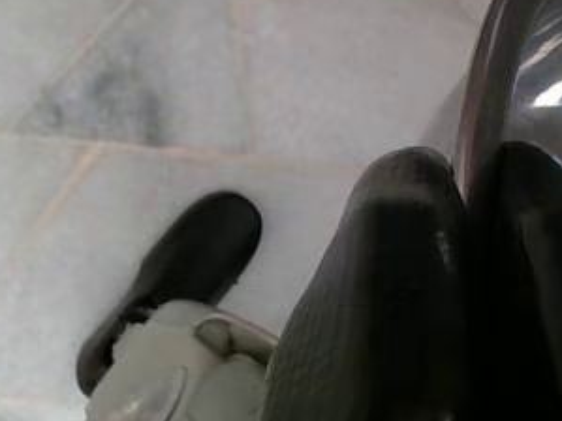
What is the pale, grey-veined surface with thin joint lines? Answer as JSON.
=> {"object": "tiled floor"}
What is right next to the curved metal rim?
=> A large black rounded finger
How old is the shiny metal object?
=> I can't tell its age from the photo.
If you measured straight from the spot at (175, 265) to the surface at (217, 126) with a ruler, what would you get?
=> Best guess: 12.4 cm.
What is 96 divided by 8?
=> 12
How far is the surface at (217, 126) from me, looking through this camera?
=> Roughly 66.1 cm.
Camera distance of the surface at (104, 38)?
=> Its depth is about 64.0 cm.
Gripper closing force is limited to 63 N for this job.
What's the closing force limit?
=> The closing force limit is 63 N.
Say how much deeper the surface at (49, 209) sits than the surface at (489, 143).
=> 55.8 cm.
